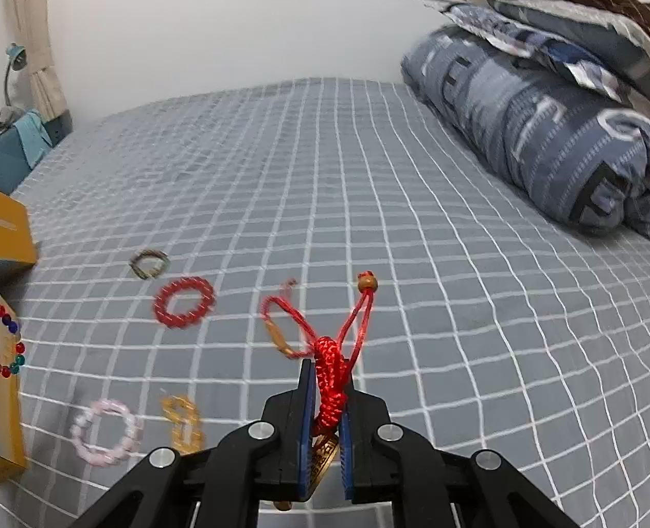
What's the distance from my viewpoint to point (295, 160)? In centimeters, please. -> 62.7 centimeters.
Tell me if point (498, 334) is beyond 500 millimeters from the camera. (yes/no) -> No.
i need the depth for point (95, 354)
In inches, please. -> 10.4 inches.
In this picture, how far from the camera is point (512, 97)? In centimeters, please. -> 46.1 centimeters.
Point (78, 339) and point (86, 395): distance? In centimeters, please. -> 8.3 centimeters.
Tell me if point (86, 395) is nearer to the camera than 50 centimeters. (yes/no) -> Yes.
